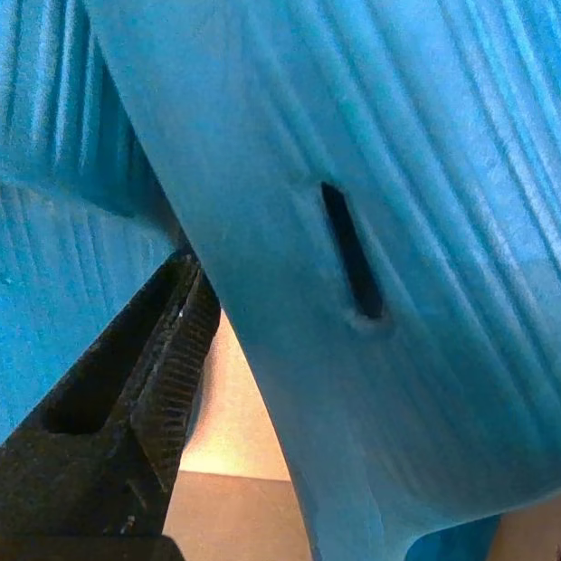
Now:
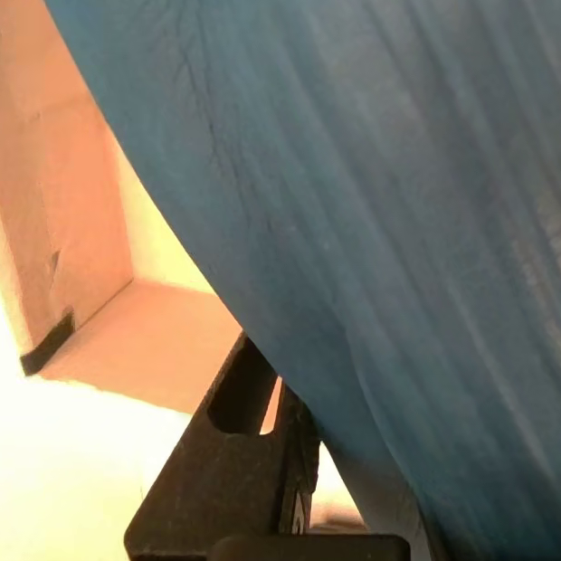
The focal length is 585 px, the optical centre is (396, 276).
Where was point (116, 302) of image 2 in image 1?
out of view
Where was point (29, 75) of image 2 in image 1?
out of view
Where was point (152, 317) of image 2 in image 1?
out of view
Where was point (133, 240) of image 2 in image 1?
out of view
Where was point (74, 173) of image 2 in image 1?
out of view
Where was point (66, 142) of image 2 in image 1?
out of view
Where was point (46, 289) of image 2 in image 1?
out of view
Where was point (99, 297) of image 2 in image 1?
out of view
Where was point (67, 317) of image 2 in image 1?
out of view
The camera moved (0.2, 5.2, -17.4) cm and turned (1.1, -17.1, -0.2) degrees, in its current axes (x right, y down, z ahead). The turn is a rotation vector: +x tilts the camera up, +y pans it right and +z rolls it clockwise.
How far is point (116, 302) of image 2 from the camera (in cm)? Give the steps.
In image 1: out of view, so can't triangulate
Estimated depth ≈ 37.7 cm
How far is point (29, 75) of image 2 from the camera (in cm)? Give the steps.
In image 1: out of view, so can't triangulate
Estimated depth ≈ 28.7 cm
